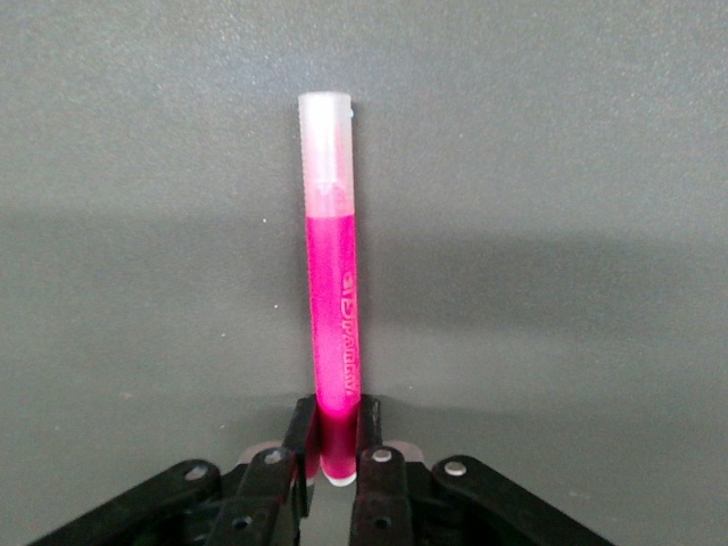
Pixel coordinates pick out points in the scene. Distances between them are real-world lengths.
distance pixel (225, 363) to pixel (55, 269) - 6.8 cm
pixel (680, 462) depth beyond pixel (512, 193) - 2.4 cm
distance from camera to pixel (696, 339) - 15.2 cm
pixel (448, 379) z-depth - 15.9 cm
